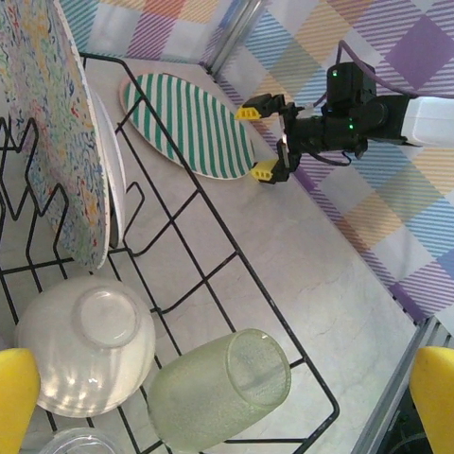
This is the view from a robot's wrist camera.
Input: With respect to the image's vertical axis, is the cream bowl at (86, 328) displaced down or up from the white plate at (115, 169)?
Output: down
Input: Is the cream bowl at (86, 328) to the left of the tool center point of the end effector? True or false?
Output: true
Input: With the gripper camera fixed, should the white plate at (115, 169) be shifted right or left to centre it horizontally?
Output: right
